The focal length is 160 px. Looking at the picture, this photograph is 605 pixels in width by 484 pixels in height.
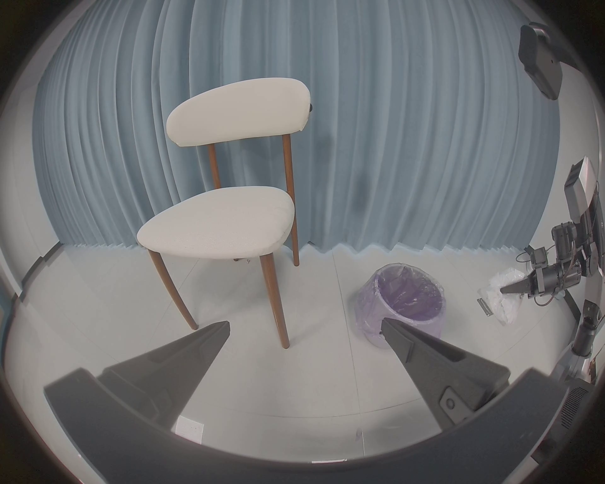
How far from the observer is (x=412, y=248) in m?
0.929

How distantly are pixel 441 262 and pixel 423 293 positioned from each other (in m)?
0.609

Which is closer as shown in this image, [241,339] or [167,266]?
[241,339]

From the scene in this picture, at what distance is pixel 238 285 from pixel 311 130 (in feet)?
2.537

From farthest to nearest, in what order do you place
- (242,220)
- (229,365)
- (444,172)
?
(444,172) → (229,365) → (242,220)

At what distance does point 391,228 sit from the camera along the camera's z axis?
2.807 feet

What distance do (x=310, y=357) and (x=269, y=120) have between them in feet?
2.496

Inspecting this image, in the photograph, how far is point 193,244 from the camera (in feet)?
0.874

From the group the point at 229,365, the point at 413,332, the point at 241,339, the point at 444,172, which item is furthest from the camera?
the point at 444,172

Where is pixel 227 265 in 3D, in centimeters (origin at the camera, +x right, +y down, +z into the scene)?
(-40.6, 12.6, 83.5)

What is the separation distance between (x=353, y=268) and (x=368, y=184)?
42.6cm

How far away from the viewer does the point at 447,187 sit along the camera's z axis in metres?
0.656

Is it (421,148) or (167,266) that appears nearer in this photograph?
(421,148)

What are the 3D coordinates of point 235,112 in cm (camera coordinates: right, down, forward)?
(-20.3, -39.7, 39.2)

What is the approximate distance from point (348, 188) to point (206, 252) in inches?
28.15

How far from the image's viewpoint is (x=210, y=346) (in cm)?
6.9

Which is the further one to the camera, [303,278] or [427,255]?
[427,255]

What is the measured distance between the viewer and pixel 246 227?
0.303 meters

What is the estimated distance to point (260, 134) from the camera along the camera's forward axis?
0.456 metres

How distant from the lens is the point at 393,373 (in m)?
0.410

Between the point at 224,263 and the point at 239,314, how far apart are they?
1.169ft

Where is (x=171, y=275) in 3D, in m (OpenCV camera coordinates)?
(-0.730, 0.182, 0.746)

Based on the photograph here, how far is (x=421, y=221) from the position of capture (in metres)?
0.827
